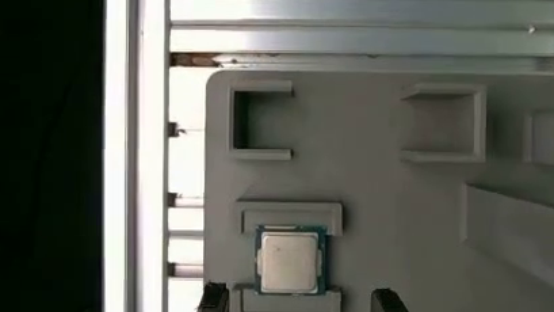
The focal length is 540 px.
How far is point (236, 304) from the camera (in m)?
0.290
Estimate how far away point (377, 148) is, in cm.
29.7
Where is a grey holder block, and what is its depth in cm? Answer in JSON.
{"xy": [450, 137], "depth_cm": 29.5}
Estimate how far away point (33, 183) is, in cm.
114.9
